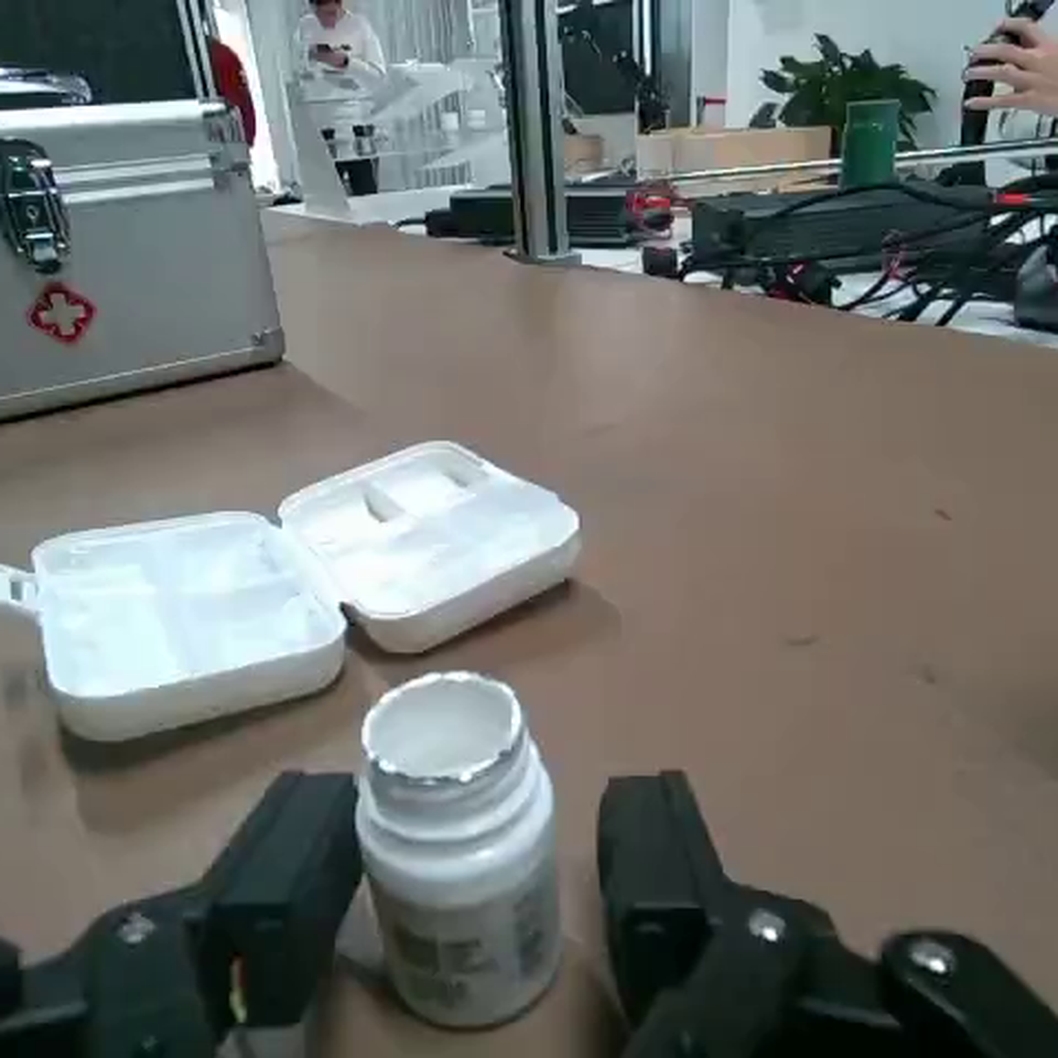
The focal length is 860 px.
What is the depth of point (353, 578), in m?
0.262
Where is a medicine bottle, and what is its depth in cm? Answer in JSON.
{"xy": [455, 891], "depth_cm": 12.9}
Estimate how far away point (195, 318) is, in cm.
51.6
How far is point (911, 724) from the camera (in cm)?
20.8
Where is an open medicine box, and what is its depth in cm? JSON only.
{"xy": [287, 585], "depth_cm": 26.4}
